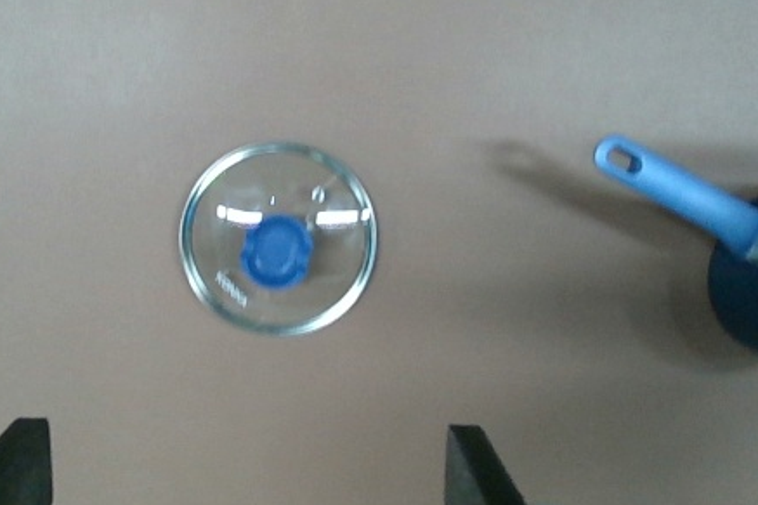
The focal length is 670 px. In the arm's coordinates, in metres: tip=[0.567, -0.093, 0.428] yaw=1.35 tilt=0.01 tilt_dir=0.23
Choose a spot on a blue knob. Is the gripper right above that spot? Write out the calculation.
Blue knob: at (276, 252)
Spot straight below the gripper: (276, 239)
Error right in the image ~ -0.001 m
Error up in the image ~ -0.010 m
Image right, in the arm's axes = (cos(yaw), sin(yaw)) = (cos(1.35), sin(1.35)) = (0.219, 0.976)
Image up, in the arm's axes = (-sin(yaw), cos(yaw)) = (-0.976, 0.219)
Move = error right * image right + error up * image up = -0.001 * (0.219, 0.976) + (-0.010) * (-0.976, 0.219) = (0.010, -0.003) m
New position = tip + move = (0.567, -0.093) + (0.010, -0.003) = (0.577, -0.096) m
Length of the move = sqrt(0.010**2 + (-0.003)**2) = 0.010 m
Lined up (within 0.02 m)? 0.010 < 0.02, so yes
